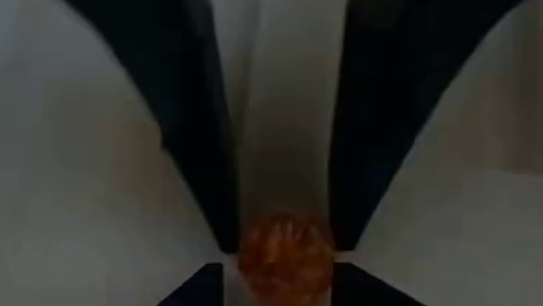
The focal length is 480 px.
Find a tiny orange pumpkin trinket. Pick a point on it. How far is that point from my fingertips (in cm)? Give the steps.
Where the fingertips would meet: pixel (280, 280), depth ≈ 10.9 cm
Tiny orange pumpkin trinket: pixel (288, 251), depth ≈ 10.3 cm
Forward = object depth - fingertip depth = 10.3 - 10.9 = -0.6 cm
Right of the fingertips ≈ 0.1 cm
Down from the fingertips ≈ -0.7 cm
Straight-line distance = sqrt(forward^2 + right^2 + down^2) = sqrt((-0.6)^2 + 0.1^2 + (-0.7)^2) = 0.9 cm
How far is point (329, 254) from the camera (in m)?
0.11
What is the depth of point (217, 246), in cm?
11.7
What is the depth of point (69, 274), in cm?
11.8
